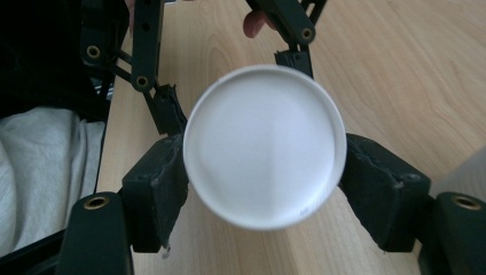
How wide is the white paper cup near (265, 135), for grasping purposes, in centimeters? 5.4cm
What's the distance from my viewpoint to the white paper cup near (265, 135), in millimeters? 84mm
